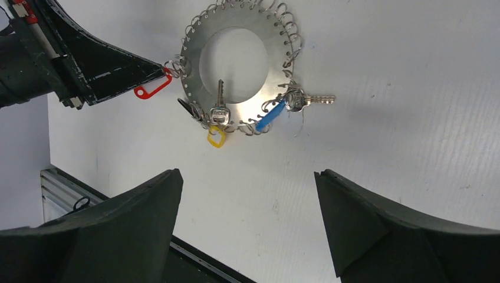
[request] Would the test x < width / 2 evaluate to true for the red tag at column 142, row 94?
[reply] yes
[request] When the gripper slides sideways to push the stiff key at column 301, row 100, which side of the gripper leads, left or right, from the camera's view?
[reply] right
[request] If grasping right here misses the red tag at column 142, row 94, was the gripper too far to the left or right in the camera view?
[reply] right
